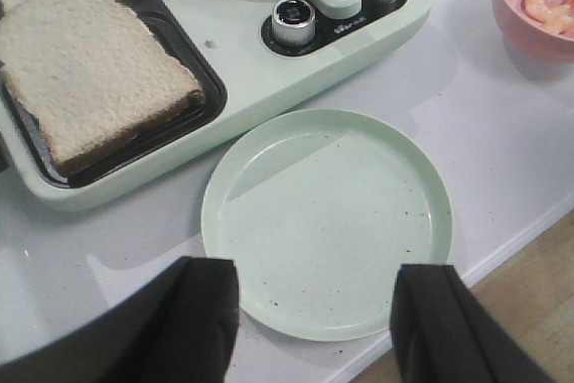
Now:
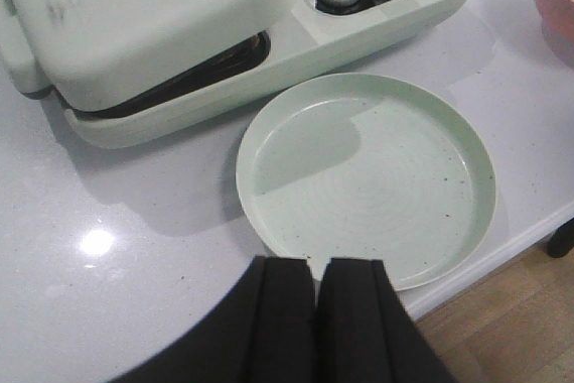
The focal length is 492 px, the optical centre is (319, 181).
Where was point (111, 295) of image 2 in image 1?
hidden
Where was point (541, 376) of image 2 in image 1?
[525, 340]
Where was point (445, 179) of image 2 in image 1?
[406, 213]
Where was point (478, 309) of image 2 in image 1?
hidden
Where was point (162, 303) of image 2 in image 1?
hidden
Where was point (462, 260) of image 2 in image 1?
hidden
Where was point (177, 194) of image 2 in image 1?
[147, 246]
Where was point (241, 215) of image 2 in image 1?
hidden
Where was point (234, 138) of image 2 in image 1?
[200, 182]
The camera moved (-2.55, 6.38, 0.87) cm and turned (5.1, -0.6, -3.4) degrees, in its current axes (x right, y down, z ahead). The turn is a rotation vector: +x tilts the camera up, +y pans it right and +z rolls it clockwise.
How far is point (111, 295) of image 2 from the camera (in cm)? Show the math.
Match in image 1: hidden, so can't triangulate
Depth by eye ≈ 31.2 cm
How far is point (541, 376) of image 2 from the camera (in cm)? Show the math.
Match in image 1: (525, 340)
Lens distortion: small
Without the rotation = (525, 340) rotated by (-5.1, 0.6, 3.4) degrees = (527, 404)
Disparity in y = 404 - 376 = 28 px
Pixels from centre = 404 - 181 = 223 px
Depth = (focal length × move down - pixels from centre × move ahead) / disparity = (492 × 6.38 - 223 × 0.87) / 28 = (3138.96 - 194.01) / 28 = 2944.95 / 28 = 105.2 cm
